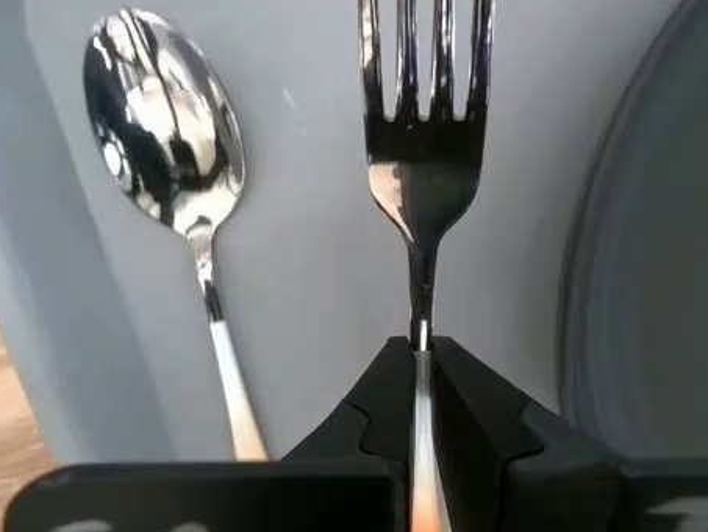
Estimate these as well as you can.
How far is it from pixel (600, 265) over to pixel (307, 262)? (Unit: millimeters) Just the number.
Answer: 87
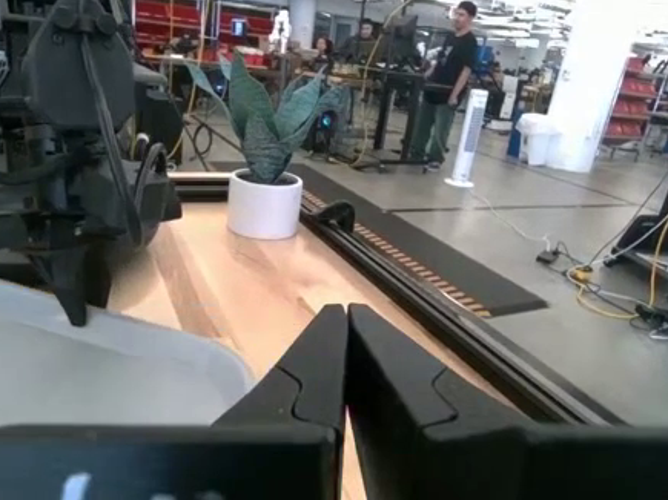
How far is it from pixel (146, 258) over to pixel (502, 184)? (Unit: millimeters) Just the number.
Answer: 5117
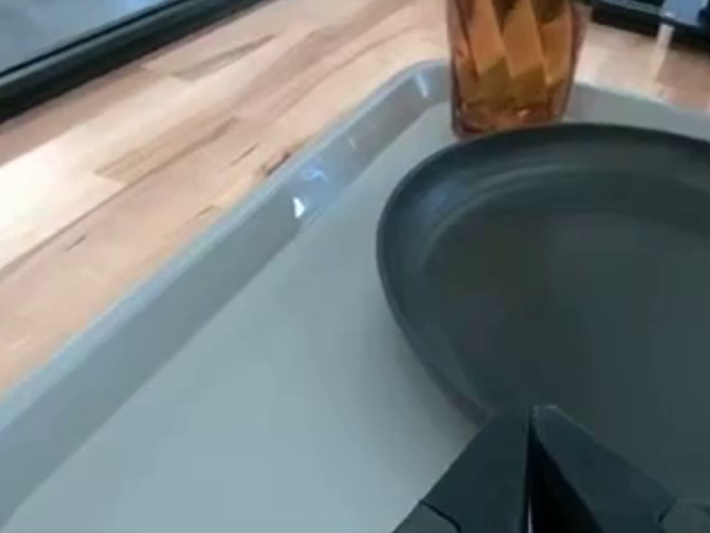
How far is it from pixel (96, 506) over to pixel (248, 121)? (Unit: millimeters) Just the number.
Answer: 280
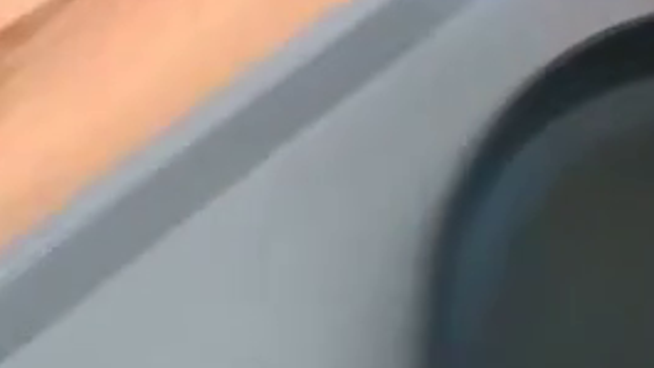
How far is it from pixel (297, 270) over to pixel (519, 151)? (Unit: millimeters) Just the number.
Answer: 82
